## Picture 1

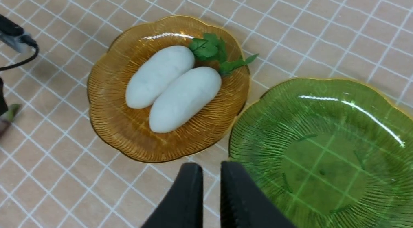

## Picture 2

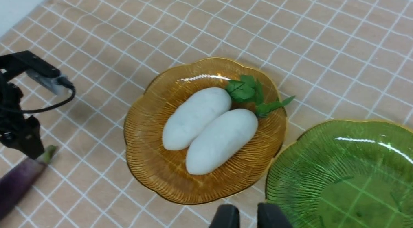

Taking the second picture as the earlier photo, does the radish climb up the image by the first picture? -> Yes.
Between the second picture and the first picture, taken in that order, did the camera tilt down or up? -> Down.
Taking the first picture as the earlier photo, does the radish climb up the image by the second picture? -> No.
